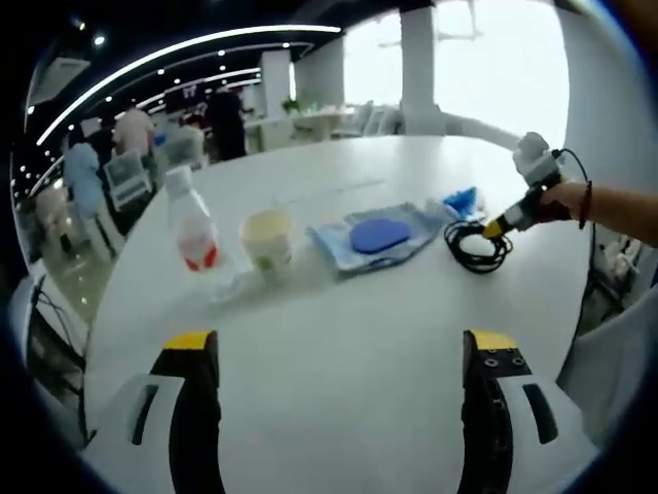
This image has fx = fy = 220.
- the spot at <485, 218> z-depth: 16 inches
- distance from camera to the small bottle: 7 inches
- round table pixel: <340, 329>
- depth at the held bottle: not in this picture
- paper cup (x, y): <267, 241>
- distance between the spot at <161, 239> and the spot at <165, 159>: 80 inches
